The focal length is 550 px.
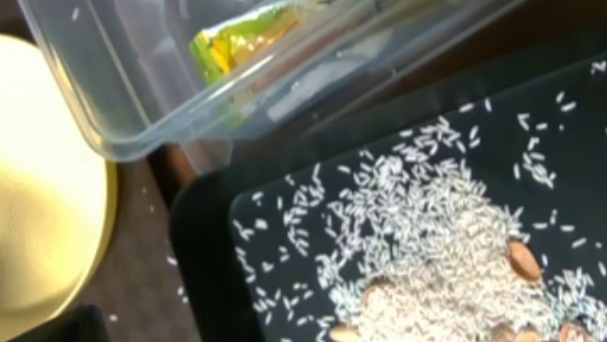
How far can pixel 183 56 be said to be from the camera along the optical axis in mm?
324

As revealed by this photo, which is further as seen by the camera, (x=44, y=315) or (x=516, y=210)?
(x=44, y=315)

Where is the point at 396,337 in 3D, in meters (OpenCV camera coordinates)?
(0.047, 0.084, 0.274)

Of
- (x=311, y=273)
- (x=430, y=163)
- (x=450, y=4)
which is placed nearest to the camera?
(x=450, y=4)

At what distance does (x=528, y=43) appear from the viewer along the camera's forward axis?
25.3 centimetres

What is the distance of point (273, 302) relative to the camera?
0.988 feet

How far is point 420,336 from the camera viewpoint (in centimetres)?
26.9

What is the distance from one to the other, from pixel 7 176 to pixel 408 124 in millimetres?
257

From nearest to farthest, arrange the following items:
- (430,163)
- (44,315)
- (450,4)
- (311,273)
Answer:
(450,4)
(430,163)
(311,273)
(44,315)

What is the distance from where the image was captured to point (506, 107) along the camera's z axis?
0.832 feet

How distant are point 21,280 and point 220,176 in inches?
6.31

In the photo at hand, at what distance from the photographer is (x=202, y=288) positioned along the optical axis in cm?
28.9

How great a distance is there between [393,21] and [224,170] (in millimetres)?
116

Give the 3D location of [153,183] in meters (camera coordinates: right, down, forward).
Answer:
(-0.085, 0.007, 0.331)

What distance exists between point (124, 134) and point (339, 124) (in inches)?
3.94

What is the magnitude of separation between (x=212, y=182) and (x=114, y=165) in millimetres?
71

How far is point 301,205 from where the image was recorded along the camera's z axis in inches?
11.61

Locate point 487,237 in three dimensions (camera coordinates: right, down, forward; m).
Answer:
(0.089, 0.032, 0.257)

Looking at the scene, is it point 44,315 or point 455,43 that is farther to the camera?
point 44,315

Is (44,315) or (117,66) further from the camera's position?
(44,315)

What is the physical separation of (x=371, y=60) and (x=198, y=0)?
0.115m

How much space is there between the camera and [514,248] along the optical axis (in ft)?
0.826

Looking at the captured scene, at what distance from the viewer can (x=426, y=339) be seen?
0.879 ft
